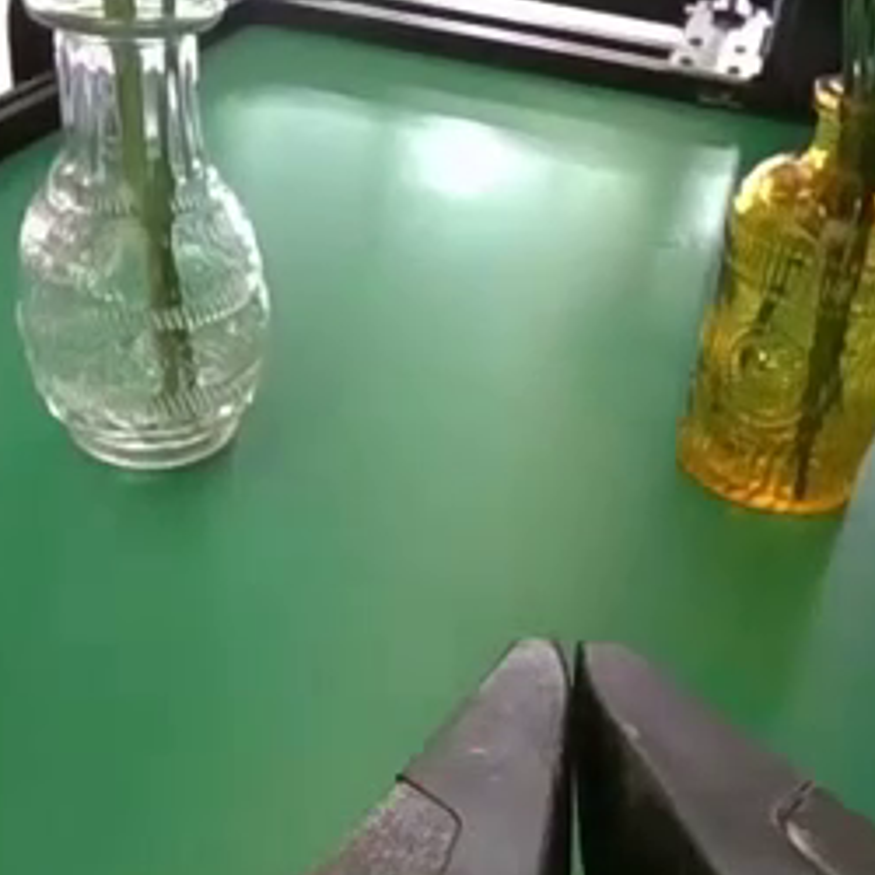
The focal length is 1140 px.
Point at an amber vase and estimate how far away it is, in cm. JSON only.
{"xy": [838, 218], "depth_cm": 32.2}
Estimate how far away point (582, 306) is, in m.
0.471
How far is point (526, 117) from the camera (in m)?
0.649
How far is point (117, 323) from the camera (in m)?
0.320
